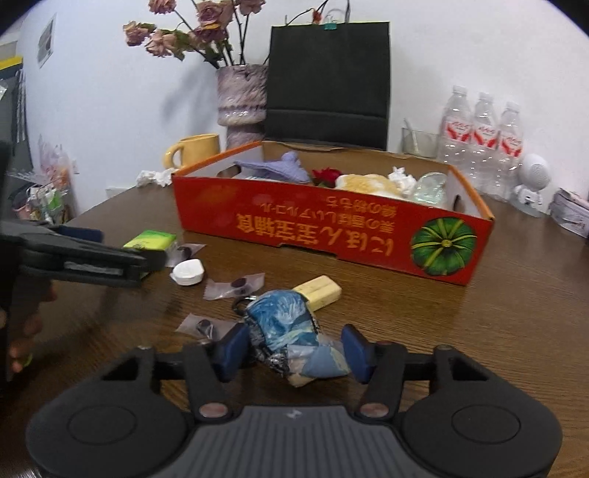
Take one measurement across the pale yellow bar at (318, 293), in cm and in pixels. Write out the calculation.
Physical span ≈ 2.3 cm
Opposite edges: (312, 279), (325, 306)
Apparent span = sqrt((325 - 312)^2 + (306 - 279)^2) = 30 px
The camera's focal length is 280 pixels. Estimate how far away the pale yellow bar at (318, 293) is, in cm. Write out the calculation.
Distance = focal length * physical span / apparent span = 280 * 2.3 / 30 = 21.5 cm
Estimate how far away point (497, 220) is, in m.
0.371
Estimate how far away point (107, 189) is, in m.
1.080
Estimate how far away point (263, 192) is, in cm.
24.2
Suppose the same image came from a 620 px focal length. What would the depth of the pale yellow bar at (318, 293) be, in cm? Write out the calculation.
Distance = focal length * physical span / apparent span = 620 * 2.3 / 30 = 47.5 cm
